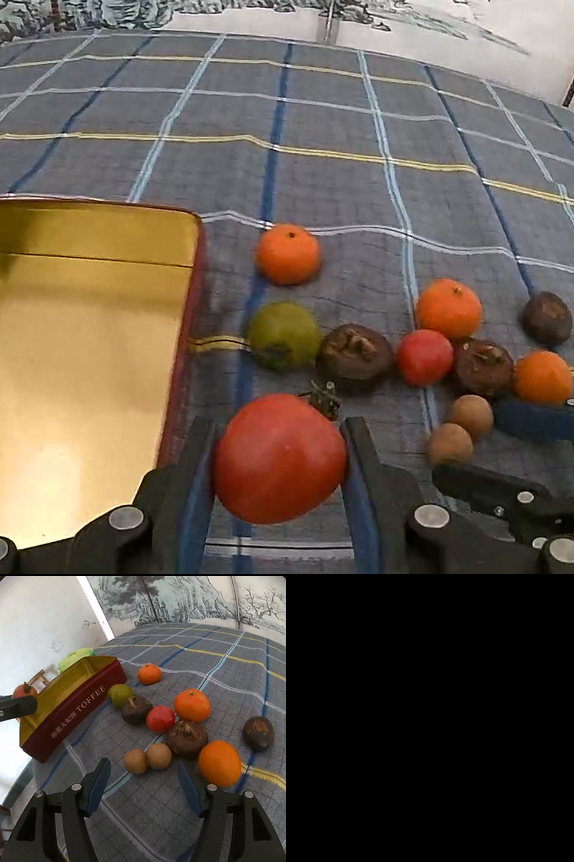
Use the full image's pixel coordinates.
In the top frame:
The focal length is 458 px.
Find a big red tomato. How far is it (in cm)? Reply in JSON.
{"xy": [280, 457], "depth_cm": 10.0}
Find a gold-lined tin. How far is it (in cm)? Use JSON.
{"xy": [105, 238], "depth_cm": 26.6}
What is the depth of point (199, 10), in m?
0.652
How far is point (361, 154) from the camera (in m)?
0.398
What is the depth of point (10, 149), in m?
0.361
